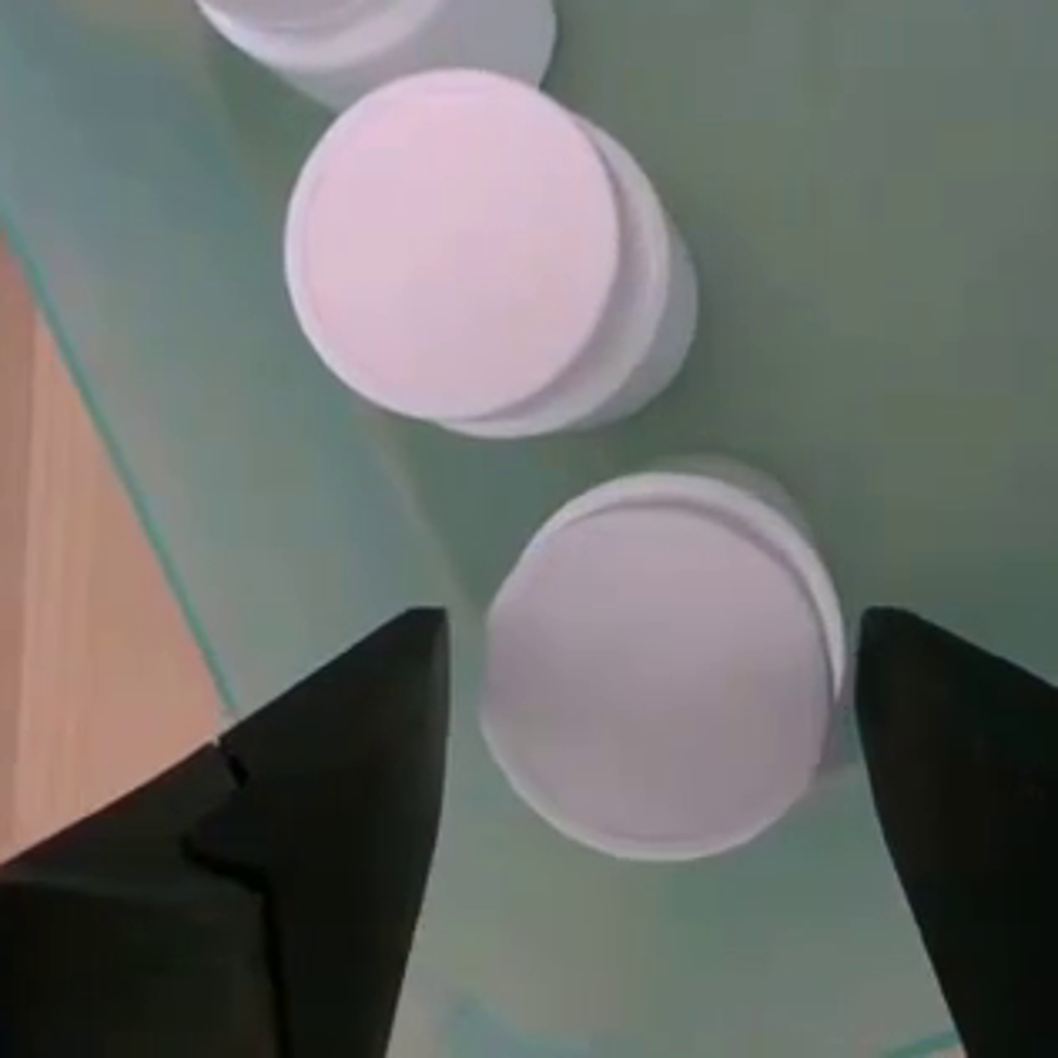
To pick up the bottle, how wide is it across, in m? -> 0.034
